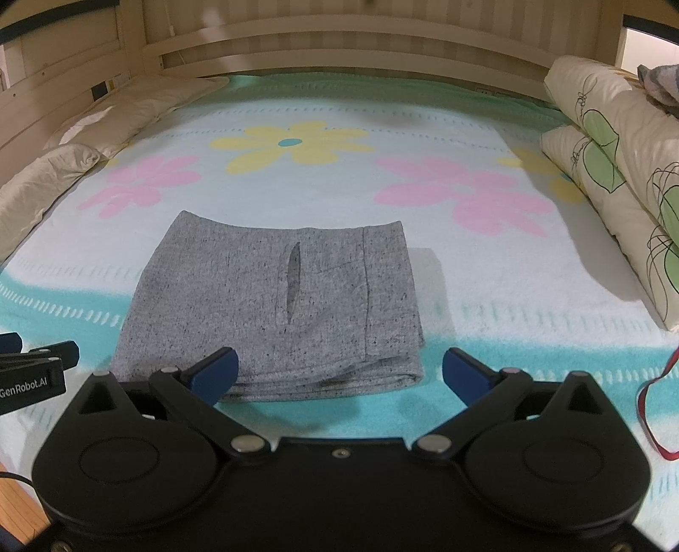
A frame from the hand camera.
Query: From the camera's point of view, how much farther is the slatted wooden headboard located at column 340, row 47 than pixel column 311, row 195 (centimetres)?
Result: 42.4 centimetres
Query: dist the slatted wooden headboard located at column 340, row 47 to pixel column 310, row 102 (centimetres)?
Result: 35.1 centimetres
Query: Estimate how far from the lens pixel column 310, row 102 is. Report lengths in centimetres.
Result: 76.3 centimetres
Query: depth of pixel column 474, row 40
Report lengths in centimetres.
Result: 74.9 centimetres
Query: What depth does the camera see pixel column 425, row 41 at (centimetres)?
Result: 81.1 centimetres
Query: closer one? pixel column 486, row 358 / pixel column 119, row 249
Result: Pixel column 486, row 358
